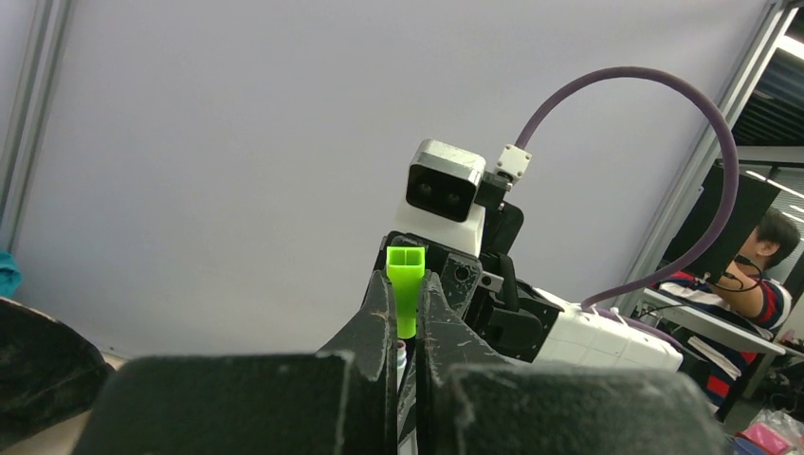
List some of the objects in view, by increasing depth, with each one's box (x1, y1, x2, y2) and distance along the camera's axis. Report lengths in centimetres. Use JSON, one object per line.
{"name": "teal cloth", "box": [0, 252, 22, 299], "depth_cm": 63.2}
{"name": "black monitor", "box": [663, 166, 779, 281], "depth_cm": 77.6}
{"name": "white desk", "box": [641, 289, 785, 355], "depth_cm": 89.0}

